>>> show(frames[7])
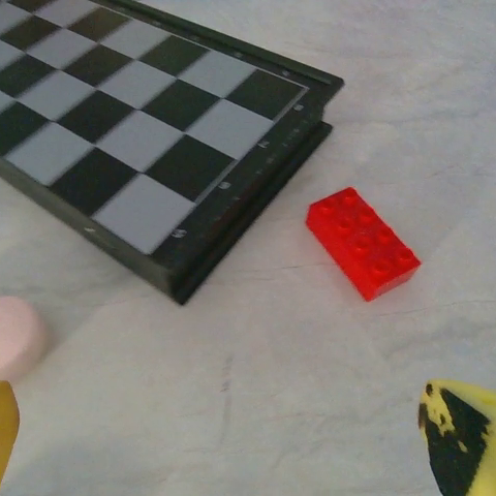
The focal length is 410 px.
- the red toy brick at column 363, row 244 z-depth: 226 mm
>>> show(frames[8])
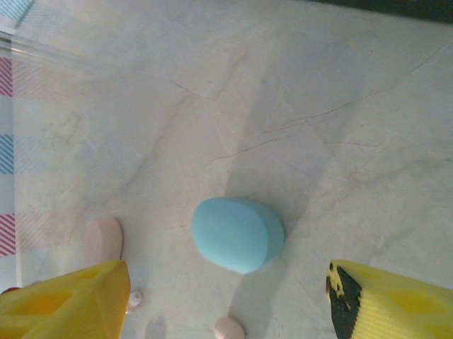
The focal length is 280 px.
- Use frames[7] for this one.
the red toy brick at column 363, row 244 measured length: 63 mm
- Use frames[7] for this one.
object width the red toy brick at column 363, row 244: 35 mm
